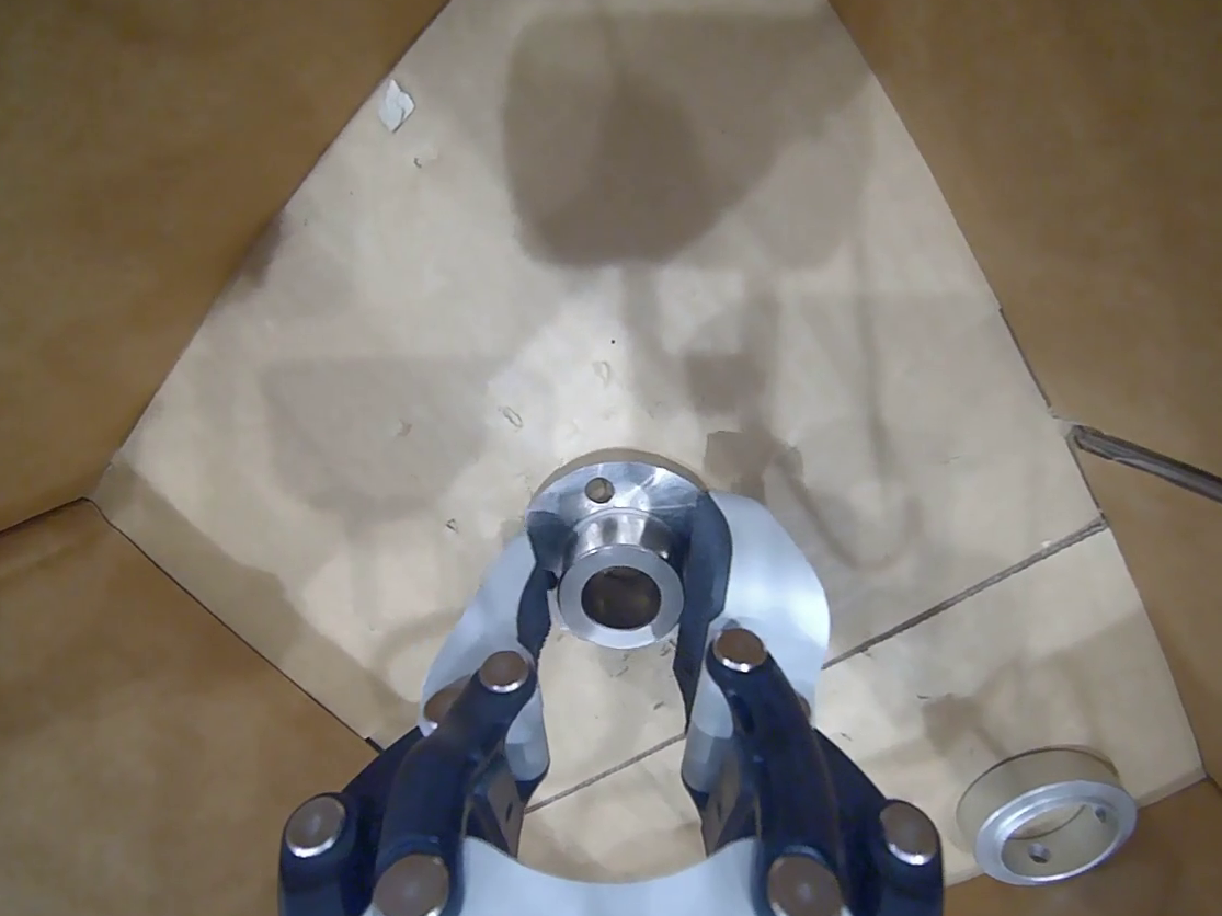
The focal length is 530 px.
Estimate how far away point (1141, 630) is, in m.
0.143
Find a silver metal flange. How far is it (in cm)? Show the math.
Pixel: (1054, 812)
Edges: (974, 852), (1118, 779)
Size in the image = √((1118 − 974)² + (852 − 779)²) = 161 px
Actual size ≈ 5.0 cm
Depth = focal length × actual size / size in the image = 530 × 5.0 / 161 = 16.5 cm
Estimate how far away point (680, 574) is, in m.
0.121
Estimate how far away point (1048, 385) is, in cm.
11.8
